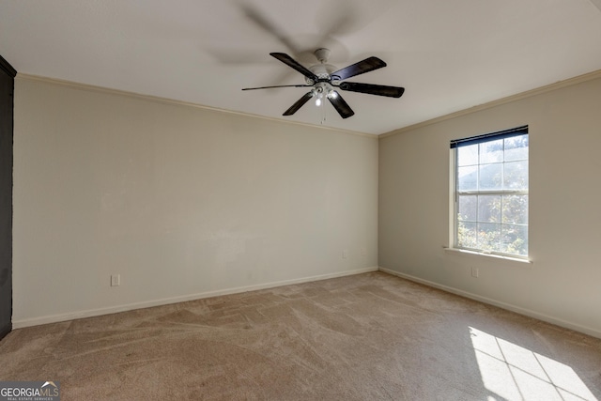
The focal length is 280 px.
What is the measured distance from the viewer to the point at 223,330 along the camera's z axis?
263 centimetres

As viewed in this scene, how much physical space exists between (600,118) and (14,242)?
221 inches

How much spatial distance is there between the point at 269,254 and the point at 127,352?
6.62 feet

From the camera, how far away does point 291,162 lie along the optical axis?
162 inches

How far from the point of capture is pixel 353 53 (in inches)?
88.7

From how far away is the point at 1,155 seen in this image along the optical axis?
96.4 inches

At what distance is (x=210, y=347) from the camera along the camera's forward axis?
233 cm

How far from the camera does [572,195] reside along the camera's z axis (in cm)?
269

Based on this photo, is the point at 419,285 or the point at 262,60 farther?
the point at 419,285

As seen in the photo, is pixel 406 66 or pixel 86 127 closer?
pixel 406 66

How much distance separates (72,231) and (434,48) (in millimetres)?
3799

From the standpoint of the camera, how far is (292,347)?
7.64ft

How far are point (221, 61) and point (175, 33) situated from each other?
444 mm

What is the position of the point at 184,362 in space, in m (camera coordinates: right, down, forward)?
(-0.89, 1.24, 2.11)

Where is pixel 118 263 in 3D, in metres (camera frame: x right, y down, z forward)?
(-2.01, 0.70, 3.04)

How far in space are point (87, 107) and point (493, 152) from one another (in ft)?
15.3

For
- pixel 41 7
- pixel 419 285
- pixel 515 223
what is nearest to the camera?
pixel 41 7

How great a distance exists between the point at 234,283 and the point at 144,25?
115 inches

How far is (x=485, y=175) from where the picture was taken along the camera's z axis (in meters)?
3.49

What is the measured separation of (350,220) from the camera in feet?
15.3

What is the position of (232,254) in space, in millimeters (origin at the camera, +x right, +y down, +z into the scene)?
(-910, 728, 3682)

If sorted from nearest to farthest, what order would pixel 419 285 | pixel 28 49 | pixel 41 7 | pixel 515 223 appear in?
pixel 41 7
pixel 28 49
pixel 515 223
pixel 419 285

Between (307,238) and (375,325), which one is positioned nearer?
(375,325)
